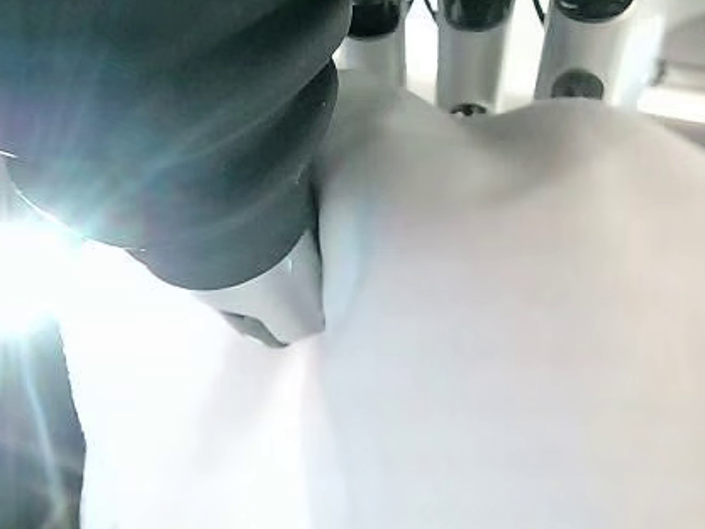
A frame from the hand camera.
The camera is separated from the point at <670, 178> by 8 centimeters.
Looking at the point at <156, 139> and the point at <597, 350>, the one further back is the point at <597, 350>.
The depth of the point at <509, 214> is 8 centimeters.
